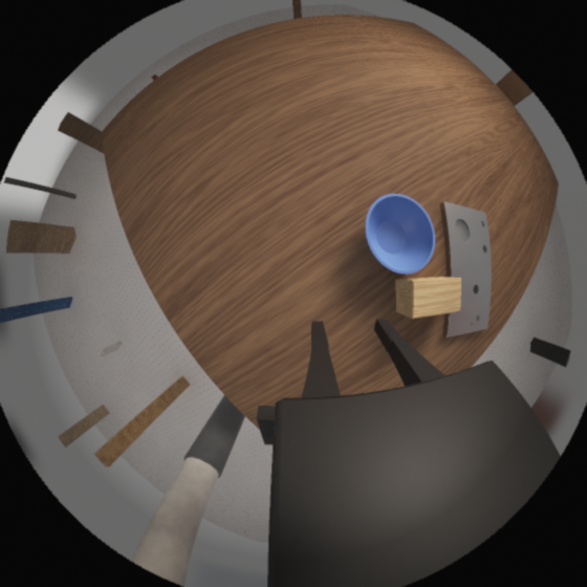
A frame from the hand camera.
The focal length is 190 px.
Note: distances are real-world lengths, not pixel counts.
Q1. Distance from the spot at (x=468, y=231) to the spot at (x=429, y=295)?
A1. 6.1 in

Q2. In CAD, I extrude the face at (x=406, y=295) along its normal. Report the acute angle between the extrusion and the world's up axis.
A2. 90°

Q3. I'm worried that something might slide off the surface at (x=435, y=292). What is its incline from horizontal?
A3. 0°

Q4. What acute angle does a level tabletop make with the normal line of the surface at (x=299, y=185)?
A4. 90°

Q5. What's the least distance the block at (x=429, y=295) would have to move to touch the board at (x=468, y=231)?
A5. 0.4 in

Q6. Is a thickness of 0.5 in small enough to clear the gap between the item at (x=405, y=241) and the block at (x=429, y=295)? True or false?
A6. false

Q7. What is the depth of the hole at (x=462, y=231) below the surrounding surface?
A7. 0.2 in

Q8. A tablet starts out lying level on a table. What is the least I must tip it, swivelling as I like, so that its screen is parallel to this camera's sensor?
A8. 6°

